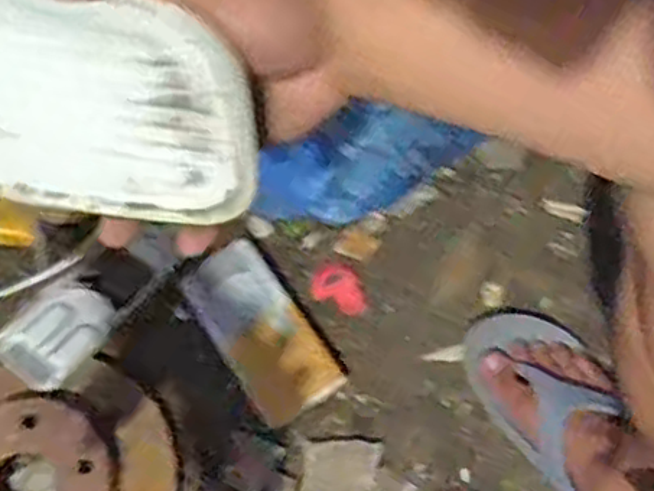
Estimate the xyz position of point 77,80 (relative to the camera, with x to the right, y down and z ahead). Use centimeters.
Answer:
(-9.6, -6.4, 33.9)

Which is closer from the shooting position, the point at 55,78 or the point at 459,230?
the point at 55,78

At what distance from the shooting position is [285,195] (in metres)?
0.724

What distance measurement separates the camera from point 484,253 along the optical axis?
0.853 meters

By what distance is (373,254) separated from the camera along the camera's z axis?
33.68 inches

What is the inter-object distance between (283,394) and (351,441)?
0.077 metres

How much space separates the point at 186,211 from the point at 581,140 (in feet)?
0.549

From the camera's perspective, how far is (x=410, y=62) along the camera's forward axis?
33.8 cm

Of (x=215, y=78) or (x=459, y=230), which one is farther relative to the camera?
(x=459, y=230)

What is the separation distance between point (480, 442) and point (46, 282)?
45.2cm

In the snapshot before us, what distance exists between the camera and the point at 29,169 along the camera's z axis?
1.260ft

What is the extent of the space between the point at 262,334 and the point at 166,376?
0.098 m

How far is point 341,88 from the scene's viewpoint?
354 millimetres

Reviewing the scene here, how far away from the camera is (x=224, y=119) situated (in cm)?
32.7

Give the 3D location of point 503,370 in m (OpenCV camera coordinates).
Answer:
(0.159, 0.113, 0.776)

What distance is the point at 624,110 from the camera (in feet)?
1.067

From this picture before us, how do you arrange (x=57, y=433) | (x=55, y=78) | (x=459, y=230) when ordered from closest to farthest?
(x=55, y=78)
(x=57, y=433)
(x=459, y=230)

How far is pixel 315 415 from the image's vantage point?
0.815 meters

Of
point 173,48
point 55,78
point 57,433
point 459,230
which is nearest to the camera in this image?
point 173,48

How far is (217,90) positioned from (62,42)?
0.061 metres

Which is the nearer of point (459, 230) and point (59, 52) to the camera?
point (59, 52)

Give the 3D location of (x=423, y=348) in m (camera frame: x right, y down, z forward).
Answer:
(0.094, 0.100, 0.837)

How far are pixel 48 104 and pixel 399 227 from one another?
0.537m
